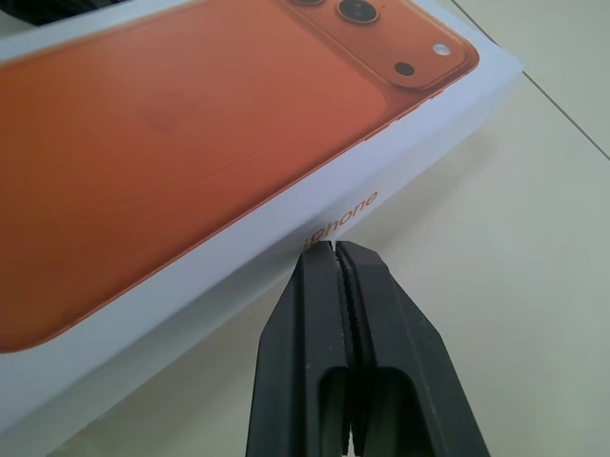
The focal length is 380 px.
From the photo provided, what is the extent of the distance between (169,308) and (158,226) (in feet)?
0.064

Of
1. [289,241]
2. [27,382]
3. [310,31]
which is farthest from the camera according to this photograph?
[310,31]

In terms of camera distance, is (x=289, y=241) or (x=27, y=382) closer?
(x=27, y=382)

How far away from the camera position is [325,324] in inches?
2.55

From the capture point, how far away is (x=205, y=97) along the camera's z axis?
103 millimetres

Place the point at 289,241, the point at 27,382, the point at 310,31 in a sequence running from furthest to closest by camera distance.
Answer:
1. the point at 310,31
2. the point at 289,241
3. the point at 27,382

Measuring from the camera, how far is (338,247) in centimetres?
9.6

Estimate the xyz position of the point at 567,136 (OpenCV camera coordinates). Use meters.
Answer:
(0.142, -0.049, 0.197)

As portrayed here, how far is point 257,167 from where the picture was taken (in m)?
0.094

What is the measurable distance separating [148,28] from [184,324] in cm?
9.0

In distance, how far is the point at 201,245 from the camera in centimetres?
8.1

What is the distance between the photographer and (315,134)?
101 mm

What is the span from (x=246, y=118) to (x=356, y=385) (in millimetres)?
72

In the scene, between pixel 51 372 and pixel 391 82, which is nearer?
pixel 51 372

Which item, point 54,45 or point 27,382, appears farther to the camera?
point 54,45

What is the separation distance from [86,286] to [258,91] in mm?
67

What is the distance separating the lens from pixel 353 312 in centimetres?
7.0

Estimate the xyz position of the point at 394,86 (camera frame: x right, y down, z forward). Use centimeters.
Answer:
(2.9, -4.3, 11.4)

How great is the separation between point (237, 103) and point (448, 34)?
8.1 centimetres

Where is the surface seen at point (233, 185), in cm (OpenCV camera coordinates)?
(-1.6, -1.0, 9.0)

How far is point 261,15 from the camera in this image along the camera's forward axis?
0.401 ft

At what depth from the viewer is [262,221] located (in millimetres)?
86

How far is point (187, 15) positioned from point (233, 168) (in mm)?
61
